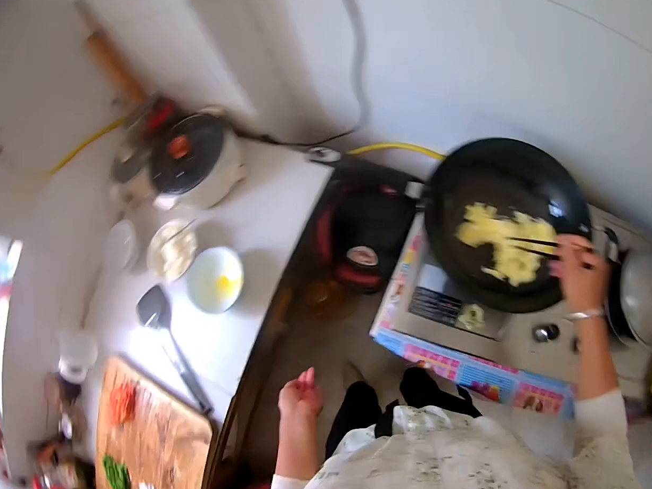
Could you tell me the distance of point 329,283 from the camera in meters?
1.17

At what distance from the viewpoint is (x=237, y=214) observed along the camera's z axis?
79.0 centimetres

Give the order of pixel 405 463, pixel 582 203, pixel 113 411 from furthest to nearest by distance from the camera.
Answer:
1. pixel 113 411
2. pixel 582 203
3. pixel 405 463

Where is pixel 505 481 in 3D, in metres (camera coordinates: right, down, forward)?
(0.132, 0.188, 0.180)

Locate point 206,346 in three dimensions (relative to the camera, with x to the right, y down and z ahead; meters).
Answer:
(-0.281, 0.224, 0.696)

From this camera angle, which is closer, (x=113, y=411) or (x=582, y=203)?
(x=582, y=203)

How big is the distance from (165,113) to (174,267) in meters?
0.39

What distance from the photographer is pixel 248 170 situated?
81.0cm

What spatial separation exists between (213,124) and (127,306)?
0.52 metres

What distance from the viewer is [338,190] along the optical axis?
1.18m

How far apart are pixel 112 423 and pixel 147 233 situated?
53.6cm

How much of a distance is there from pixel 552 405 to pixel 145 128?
1249mm

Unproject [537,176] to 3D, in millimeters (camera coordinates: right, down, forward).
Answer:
(374, -131, 498)

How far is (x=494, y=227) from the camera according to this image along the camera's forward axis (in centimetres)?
55.7

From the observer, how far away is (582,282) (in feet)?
1.04

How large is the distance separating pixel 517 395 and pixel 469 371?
13.9cm

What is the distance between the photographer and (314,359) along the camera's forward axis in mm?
1222

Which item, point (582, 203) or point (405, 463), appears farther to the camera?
point (582, 203)

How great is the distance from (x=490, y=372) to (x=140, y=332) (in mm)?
884

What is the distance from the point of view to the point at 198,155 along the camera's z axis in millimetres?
730

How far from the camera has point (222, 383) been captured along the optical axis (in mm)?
679

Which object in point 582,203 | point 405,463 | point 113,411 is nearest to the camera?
point 405,463
